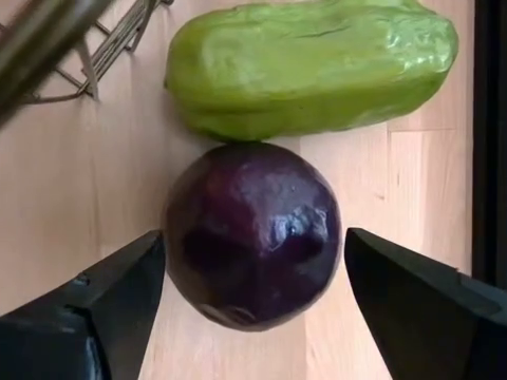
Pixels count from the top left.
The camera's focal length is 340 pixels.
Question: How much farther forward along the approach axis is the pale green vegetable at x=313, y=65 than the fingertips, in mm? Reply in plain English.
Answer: To be level with the pale green vegetable at x=313, y=65, the gripper must still advance 27mm.

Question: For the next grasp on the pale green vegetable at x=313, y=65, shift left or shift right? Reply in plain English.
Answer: Relative to my fingers, the pale green vegetable at x=313, y=65 is on my right.

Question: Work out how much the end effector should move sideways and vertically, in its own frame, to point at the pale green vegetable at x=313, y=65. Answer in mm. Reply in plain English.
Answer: To center the pale green vegetable at x=313, y=65 on the tool axis, the gripper moves 21mm to the right and 55mm up.

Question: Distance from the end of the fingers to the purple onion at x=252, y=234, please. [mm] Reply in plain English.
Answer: The purple onion at x=252, y=234 sits 7mm from the gripper's fingertips.

